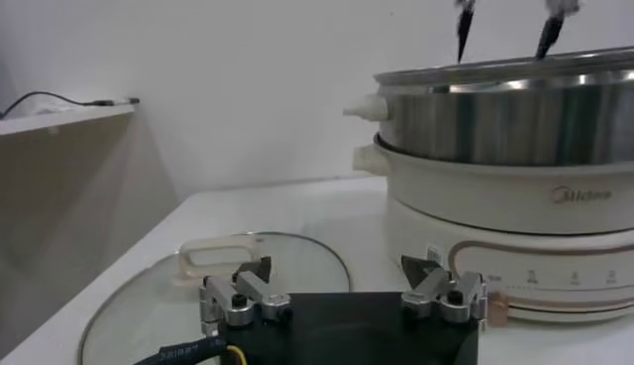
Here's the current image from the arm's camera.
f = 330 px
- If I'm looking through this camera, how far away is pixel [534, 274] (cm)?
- approximately 26.1 cm
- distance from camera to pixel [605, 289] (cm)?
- approximately 25.5 cm
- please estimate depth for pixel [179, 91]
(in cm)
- approximately 68.5 cm
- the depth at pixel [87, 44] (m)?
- approximately 0.660 m
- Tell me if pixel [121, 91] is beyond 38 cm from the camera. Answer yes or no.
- yes
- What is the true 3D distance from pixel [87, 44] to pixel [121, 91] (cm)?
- approximately 10.8 cm
